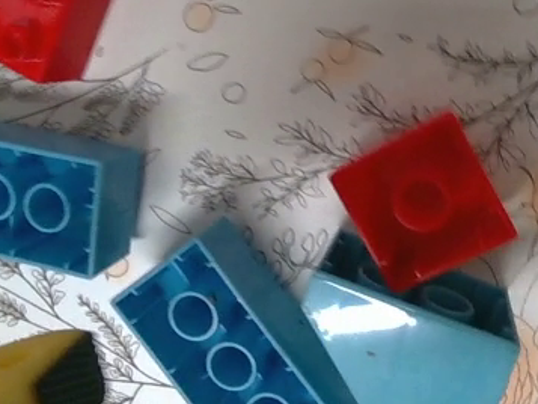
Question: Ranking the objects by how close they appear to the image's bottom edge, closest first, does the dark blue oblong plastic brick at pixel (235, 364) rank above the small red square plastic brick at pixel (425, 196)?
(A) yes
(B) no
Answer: (A) yes

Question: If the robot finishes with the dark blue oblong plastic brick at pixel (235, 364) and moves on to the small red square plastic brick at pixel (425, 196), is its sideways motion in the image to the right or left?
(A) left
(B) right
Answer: (B) right

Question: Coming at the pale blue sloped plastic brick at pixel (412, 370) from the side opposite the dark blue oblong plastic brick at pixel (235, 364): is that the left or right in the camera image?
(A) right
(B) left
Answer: (A) right

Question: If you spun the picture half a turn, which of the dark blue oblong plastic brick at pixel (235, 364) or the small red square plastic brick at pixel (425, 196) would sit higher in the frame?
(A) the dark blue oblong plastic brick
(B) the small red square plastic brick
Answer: (A) the dark blue oblong plastic brick

